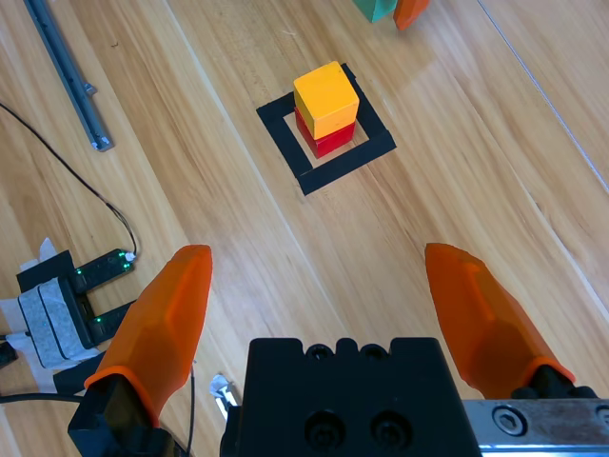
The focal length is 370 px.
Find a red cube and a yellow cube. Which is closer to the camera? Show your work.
Red cube: pixel (322, 147), depth: about 34.4 cm
Yellow cube: pixel (324, 94), depth: about 29.6 cm
Compare the depths: 29.6 < 34.4
Closer: yellow cube
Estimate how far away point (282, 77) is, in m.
0.377
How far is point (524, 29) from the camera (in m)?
0.376
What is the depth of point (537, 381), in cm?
8.9
